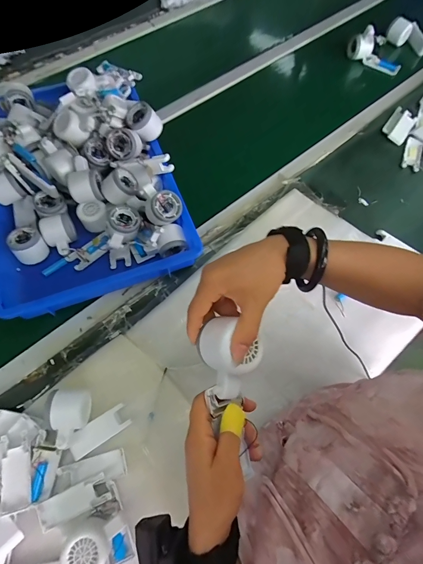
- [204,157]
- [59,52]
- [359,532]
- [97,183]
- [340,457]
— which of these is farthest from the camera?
[59,52]

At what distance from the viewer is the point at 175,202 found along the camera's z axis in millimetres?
565

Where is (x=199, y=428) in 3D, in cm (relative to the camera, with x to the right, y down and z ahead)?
(-1.2, 14.4, 29.9)

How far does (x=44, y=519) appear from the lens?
434mm

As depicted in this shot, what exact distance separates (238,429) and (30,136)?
64.9cm

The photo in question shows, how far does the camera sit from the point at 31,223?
61.9 centimetres

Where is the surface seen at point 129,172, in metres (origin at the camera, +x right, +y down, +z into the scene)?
(-0.164, -0.217, 0.602)

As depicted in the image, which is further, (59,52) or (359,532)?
(59,52)

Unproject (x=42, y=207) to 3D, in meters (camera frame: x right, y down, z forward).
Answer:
(-0.339, -0.149, 0.609)

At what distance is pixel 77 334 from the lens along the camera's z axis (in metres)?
0.556

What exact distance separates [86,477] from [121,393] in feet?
0.408

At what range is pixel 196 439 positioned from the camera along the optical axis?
0.293 meters

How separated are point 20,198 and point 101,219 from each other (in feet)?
0.555

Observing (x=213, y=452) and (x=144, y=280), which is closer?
(x=213, y=452)

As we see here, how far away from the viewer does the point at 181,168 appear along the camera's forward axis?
76.5 cm

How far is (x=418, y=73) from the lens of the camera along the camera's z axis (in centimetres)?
86.0

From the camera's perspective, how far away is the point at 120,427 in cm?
48.4

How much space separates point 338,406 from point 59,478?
0.428 m

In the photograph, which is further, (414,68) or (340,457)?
(414,68)

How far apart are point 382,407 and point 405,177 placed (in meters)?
0.677

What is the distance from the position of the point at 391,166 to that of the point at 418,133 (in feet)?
0.390

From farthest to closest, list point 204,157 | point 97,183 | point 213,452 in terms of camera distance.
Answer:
point 204,157, point 97,183, point 213,452

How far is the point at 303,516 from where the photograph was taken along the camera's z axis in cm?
24.1
